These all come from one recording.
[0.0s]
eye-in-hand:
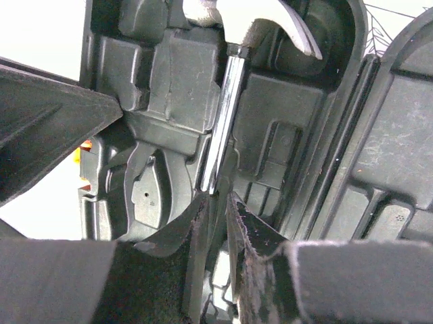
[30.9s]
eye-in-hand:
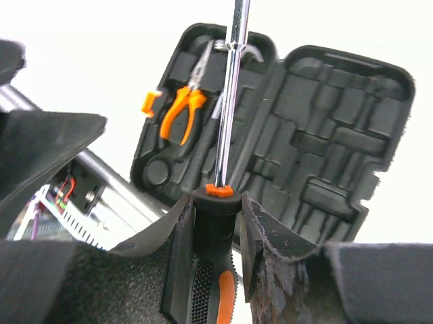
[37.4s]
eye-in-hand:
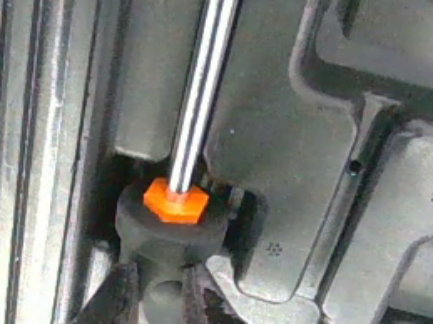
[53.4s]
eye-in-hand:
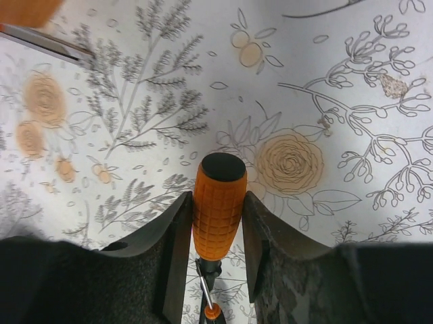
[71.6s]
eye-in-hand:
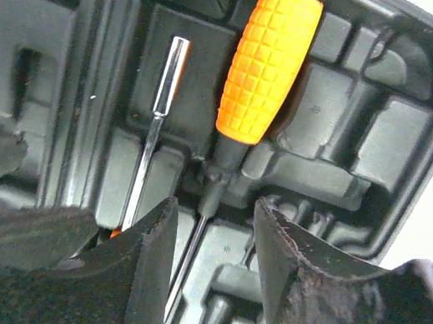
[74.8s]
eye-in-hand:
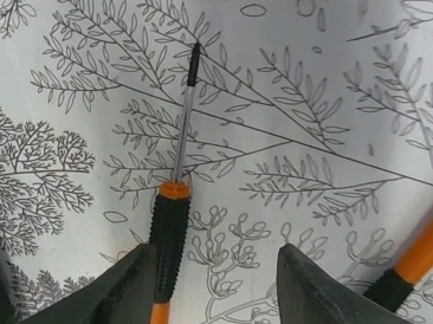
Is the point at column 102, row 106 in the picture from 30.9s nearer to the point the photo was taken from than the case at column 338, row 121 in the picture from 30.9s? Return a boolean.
False
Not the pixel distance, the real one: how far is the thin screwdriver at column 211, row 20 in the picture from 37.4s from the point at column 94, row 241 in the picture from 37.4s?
The real-world distance between the thin screwdriver at column 211, row 20 in the picture from 37.4s and the point at column 94, row 241 in the picture from 37.4s is approximately 5.4 cm.
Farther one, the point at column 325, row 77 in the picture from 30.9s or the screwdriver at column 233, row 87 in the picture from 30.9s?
Comparing the point at column 325, row 77 in the picture from 30.9s with the screwdriver at column 233, row 87 in the picture from 30.9s, the object at greater depth is the point at column 325, row 77 in the picture from 30.9s.
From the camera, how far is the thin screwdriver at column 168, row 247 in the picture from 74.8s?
The camera sees the thin screwdriver at column 168, row 247 in the picture from 74.8s at a depth of 16.4 cm.
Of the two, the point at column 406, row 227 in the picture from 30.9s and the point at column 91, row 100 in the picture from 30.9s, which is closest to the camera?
In the depth comparison of the point at column 406, row 227 in the picture from 30.9s and the point at column 91, row 100 in the picture from 30.9s, the closer one is the point at column 406, row 227 in the picture from 30.9s.
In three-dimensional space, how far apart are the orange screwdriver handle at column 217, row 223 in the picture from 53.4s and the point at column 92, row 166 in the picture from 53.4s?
From the orange screwdriver handle at column 217, row 223 in the picture from 53.4s to the point at column 92, row 166 in the picture from 53.4s it is 12.3 cm.
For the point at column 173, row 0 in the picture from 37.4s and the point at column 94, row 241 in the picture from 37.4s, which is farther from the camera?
Measured from the camera, the farther of the point at column 173, row 0 in the picture from 37.4s and the point at column 94, row 241 in the picture from 37.4s is the point at column 94, row 241 in the picture from 37.4s.
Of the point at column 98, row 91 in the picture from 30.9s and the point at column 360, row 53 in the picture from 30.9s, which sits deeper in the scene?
Between the point at column 98, row 91 in the picture from 30.9s and the point at column 360, row 53 in the picture from 30.9s, the object deeper in the scene is the point at column 98, row 91 in the picture from 30.9s.
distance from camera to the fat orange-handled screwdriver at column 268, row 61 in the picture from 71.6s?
From the look of it, the fat orange-handled screwdriver at column 268, row 61 in the picture from 71.6s is 12.5 cm from the camera.
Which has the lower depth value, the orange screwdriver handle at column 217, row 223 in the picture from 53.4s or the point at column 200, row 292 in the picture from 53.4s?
Of the orange screwdriver handle at column 217, row 223 in the picture from 53.4s and the point at column 200, row 292 in the picture from 53.4s, the camera is closer to the point at column 200, row 292 in the picture from 53.4s.
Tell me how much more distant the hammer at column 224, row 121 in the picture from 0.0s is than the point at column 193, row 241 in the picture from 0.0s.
Depth-wise, the hammer at column 224, row 121 in the picture from 0.0s exceeds the point at column 193, row 241 in the picture from 0.0s by 6.2 cm.
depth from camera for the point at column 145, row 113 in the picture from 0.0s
The depth of the point at column 145, row 113 in the picture from 0.0s is 17.7 cm.
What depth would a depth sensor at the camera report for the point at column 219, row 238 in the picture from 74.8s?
Looking through the camera, the point at column 219, row 238 in the picture from 74.8s is about 17.3 cm away.
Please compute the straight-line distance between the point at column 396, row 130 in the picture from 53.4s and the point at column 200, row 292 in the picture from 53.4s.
The Euclidean distance from the point at column 396, row 130 in the picture from 53.4s to the point at column 200, row 292 in the picture from 53.4s measures 12.1 cm.
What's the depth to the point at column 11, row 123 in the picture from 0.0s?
The camera is separated from the point at column 11, row 123 in the picture from 0.0s by 12.0 cm.
